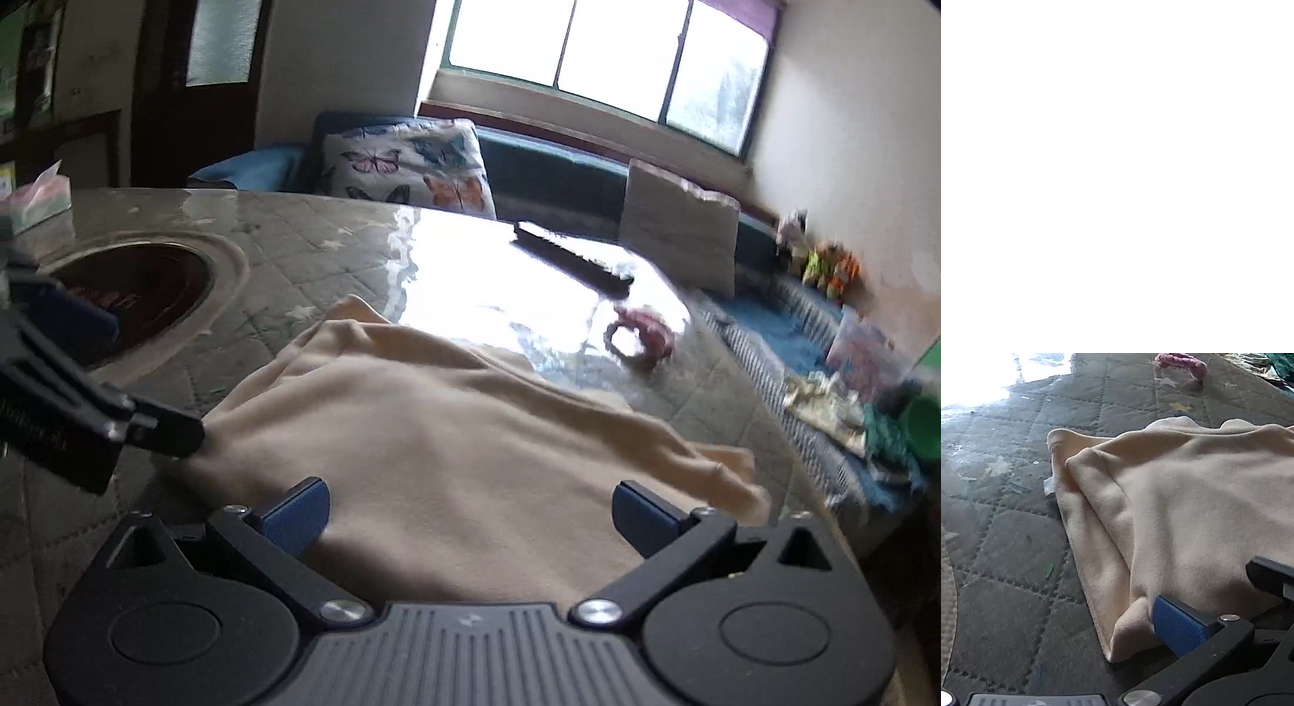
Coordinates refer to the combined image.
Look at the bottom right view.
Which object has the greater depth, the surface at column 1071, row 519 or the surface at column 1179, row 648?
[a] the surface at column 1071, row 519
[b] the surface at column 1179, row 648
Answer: a
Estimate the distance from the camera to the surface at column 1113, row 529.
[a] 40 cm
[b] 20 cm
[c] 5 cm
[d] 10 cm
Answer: b
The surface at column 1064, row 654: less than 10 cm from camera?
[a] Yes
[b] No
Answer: b
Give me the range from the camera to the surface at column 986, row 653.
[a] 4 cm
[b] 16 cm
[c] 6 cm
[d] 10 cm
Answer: b
